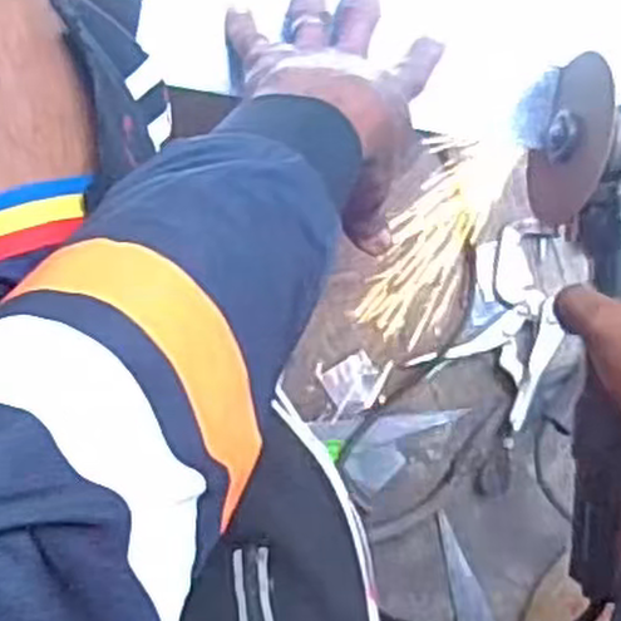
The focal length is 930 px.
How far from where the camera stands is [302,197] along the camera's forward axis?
33.2cm

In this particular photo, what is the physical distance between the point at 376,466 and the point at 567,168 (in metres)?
0.422

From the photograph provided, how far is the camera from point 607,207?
53.6 centimetres

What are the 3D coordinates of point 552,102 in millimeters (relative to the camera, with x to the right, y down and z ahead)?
(142, -126, 576)

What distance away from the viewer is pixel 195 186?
11.58 inches

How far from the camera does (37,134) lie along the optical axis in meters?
0.320

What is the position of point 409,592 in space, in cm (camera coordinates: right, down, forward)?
(8.5, 25.3, 91.7)

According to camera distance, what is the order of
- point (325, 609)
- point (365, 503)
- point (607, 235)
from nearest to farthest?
point (325, 609)
point (607, 235)
point (365, 503)

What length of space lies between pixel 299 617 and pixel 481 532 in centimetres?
60.6

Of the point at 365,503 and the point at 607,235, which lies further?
the point at 365,503

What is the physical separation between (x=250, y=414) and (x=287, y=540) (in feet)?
0.277

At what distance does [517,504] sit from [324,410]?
20.0 cm

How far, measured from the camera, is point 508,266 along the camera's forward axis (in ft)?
2.934

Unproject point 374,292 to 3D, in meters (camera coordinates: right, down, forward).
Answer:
(0.055, -0.018, 0.866)

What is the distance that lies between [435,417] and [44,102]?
641mm

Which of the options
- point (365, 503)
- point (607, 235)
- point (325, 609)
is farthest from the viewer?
point (365, 503)

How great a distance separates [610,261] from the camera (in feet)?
1.768

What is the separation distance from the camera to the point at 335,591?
0.362 m

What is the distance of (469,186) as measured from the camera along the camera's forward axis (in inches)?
27.53

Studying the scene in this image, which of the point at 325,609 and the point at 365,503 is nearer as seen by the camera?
the point at 325,609

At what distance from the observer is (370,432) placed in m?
0.890

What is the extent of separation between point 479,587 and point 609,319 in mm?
489
